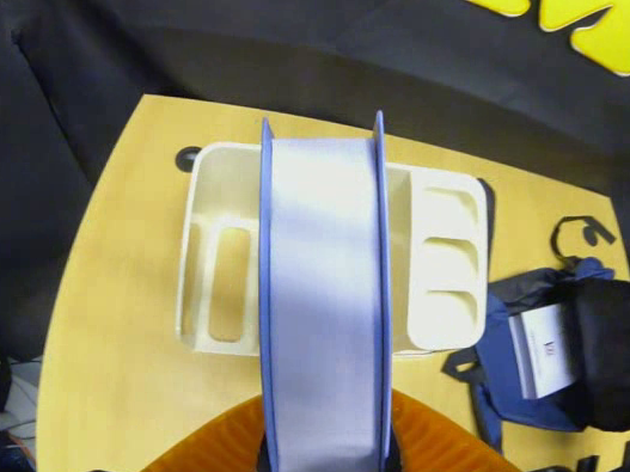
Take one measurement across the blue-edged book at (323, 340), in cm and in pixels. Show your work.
Physical size ~ 3.7 cm
Edge pixels: (260, 342), (391, 339)
Size in pixels = sqrt((391 - 260)**2 + (342 - 339)**2) = 131 px
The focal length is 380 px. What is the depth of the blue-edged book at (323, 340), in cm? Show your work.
Distance from the camera = focal length * physical size / size in pixels = 380 * 3.7 / 131 = 10.7 cm
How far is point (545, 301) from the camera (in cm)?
59.3
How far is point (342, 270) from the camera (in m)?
0.108
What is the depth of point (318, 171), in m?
0.115
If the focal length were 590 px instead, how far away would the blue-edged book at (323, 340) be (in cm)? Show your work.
Distance from the camera = focal length * physical size / size in pixels = 590 * 3.7 / 131 = 16.7 cm
